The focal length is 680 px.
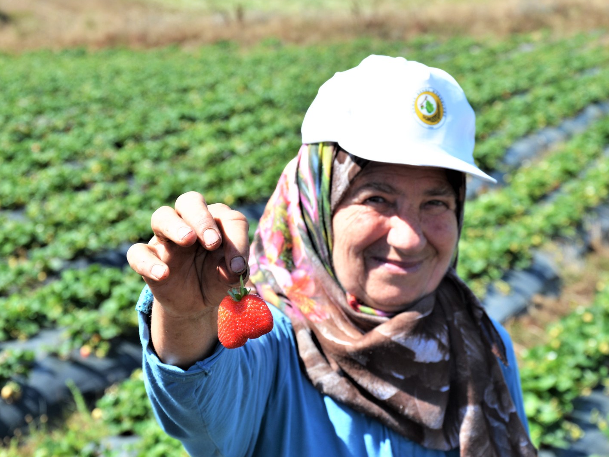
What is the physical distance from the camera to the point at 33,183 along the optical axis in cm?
589

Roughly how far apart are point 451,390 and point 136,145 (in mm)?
6275

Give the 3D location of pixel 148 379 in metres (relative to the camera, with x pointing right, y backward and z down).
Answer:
(-0.25, -1.11, 0.24)

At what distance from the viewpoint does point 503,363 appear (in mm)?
1681

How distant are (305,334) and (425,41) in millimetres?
15029

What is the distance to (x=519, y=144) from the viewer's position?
777 centimetres

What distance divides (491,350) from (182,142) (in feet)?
19.7

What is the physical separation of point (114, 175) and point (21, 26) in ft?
54.4

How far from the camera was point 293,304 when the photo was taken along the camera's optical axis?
1.46m

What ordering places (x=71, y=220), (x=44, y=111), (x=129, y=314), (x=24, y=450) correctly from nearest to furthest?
(x=24, y=450), (x=129, y=314), (x=71, y=220), (x=44, y=111)

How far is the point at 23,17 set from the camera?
23351 mm

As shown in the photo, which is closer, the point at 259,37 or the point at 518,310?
the point at 518,310

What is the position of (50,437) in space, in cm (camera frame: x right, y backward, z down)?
(-120, -326, 99)

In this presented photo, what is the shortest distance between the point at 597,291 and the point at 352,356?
4006mm

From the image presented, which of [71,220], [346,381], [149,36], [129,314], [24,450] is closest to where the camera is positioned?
[346,381]

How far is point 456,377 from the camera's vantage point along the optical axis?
1551mm

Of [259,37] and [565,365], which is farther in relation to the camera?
[259,37]

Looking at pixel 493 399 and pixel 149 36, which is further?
pixel 149 36

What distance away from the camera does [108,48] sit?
51.5ft

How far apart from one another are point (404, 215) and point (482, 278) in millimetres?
3360

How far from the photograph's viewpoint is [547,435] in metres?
3.15

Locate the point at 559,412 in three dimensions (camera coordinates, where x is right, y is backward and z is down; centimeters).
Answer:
(124, -329, 89)

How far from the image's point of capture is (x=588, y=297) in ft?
15.7
